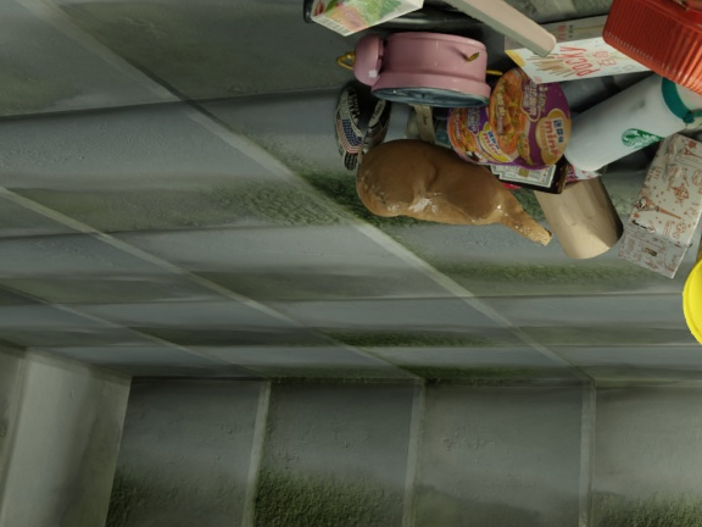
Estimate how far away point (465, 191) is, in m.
1.198
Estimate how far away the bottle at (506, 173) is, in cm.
130.0
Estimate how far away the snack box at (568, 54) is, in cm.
109.2
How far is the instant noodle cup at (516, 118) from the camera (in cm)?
119.5
